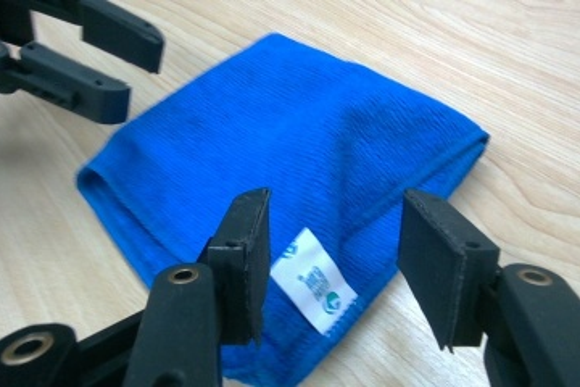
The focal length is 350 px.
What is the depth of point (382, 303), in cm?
14.3
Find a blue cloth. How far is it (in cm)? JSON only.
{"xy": [327, 158], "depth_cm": 15.5}
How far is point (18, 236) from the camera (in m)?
0.19
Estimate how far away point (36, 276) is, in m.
0.17
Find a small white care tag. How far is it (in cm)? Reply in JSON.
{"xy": [305, 271], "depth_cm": 13.5}
